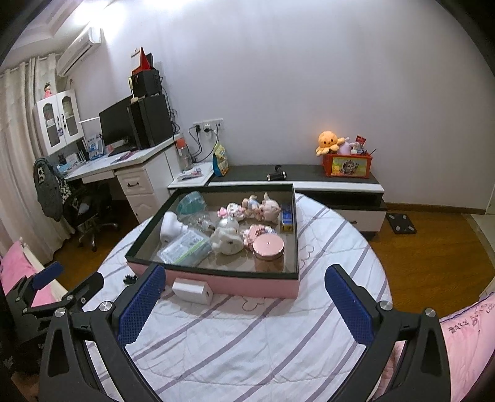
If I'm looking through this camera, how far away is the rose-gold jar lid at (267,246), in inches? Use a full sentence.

The range from the camera to the rose-gold jar lid at (267,246) is 10.4 in.

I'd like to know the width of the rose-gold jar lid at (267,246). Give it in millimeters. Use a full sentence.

From the image, the width of the rose-gold jar lid at (267,246) is estimated at 44 mm.

